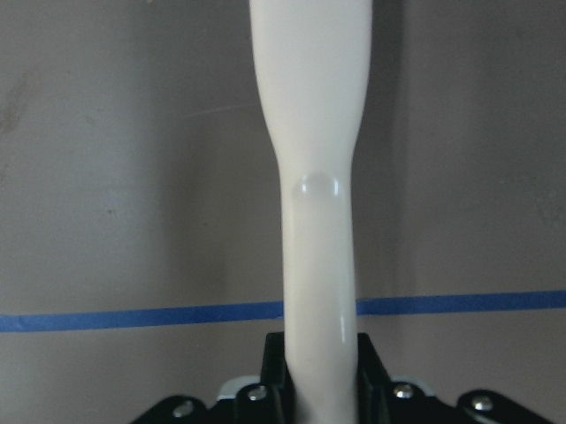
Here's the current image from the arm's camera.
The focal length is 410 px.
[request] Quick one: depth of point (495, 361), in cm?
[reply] Maybe 21.7cm.
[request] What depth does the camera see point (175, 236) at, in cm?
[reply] Roughly 20.9cm.
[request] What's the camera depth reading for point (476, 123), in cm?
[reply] 18.4cm from the camera.
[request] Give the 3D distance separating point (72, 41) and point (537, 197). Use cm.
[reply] That's roughly 22.8cm.
